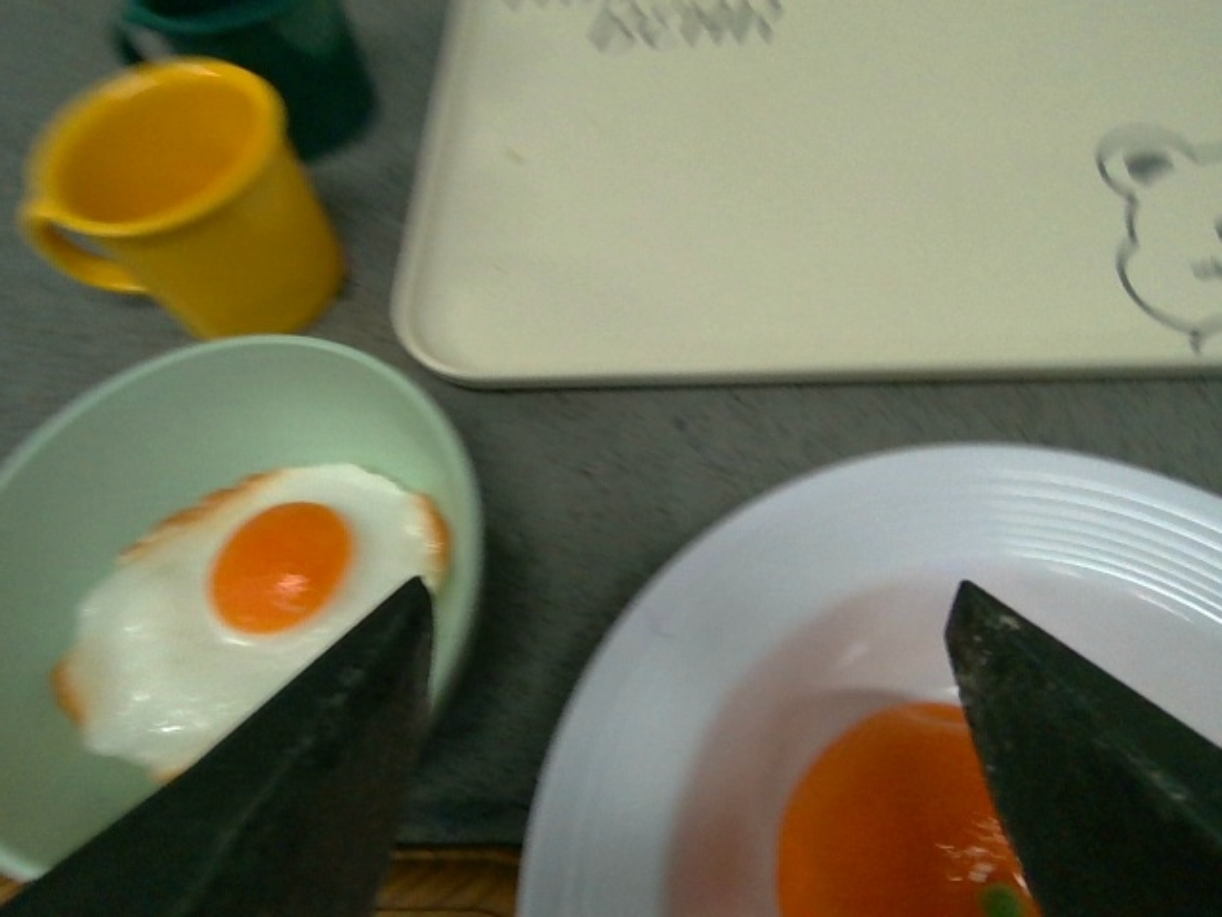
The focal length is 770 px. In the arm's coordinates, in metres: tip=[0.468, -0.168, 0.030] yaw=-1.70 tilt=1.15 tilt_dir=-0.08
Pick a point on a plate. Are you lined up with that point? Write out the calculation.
Plate: pixel (795, 619)
Where the gripper would land if lowered straight down: (685, 784)
Offset right in the image ~ 0.029 m
Offset up in the image ~ 0.039 m
Image right, in the arm's axes = (cos(yaw), sin(yaw)) = (cos(-1.70), sin(-1.70)) = (-0.129, -0.992)
Image up, in the arm's axes = (-sin(yaw), cos(yaw)) = (0.992, -0.129)
Move = offset right * image right + offset up * image up = 0.029 * (-0.129, -0.992) + 0.039 * (0.992, -0.129) = (0.035, -0.034) m
Goal = tip + move = (0.468, -0.168) + (0.035, -0.034) = (0.503, -0.202) m
Distance to move = sqrt(0.035**2 + (-0.034)**2) = 0.049 m
Lined up (within 0.02 m)? 0.049 >= 0.02, so no
